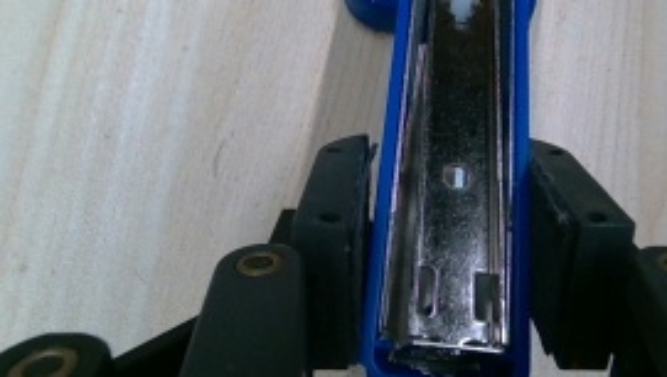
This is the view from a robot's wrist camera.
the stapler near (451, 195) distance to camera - 9 centimeters
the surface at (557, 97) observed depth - 14 centimeters
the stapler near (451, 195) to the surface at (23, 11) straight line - 12 centimeters
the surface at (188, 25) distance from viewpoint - 14 centimeters
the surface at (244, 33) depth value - 14 centimeters
